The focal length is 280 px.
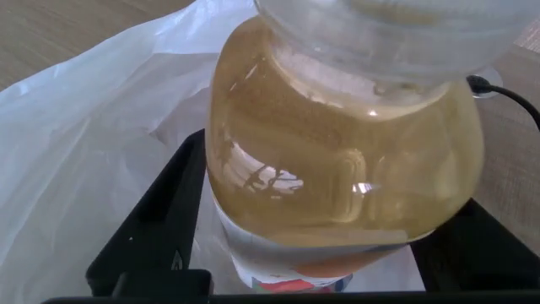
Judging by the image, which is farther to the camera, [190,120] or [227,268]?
[190,120]

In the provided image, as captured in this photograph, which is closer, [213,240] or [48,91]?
[213,240]

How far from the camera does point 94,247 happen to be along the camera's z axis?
15.7 centimetres

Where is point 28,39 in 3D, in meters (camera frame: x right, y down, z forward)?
(-0.228, -0.105, 0.256)

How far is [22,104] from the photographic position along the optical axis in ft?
0.711

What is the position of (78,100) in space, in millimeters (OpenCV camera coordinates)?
(-154, -41, 219)

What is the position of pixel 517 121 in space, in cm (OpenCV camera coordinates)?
(19.8, -2.3, 21.7)

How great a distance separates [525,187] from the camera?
0.187 meters

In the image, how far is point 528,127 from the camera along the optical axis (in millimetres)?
213

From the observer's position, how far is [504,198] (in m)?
0.183

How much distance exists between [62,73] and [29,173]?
0.096m

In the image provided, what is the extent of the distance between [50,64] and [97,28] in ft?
0.185

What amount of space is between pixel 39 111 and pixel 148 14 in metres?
0.137

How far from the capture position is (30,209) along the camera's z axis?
173mm

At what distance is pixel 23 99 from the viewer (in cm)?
21.9

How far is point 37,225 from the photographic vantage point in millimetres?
167

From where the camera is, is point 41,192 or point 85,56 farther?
point 85,56

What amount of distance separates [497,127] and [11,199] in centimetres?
35.5

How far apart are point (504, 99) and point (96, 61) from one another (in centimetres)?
35.4

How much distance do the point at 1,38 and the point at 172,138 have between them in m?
0.216

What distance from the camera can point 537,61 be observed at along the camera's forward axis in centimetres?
24.8
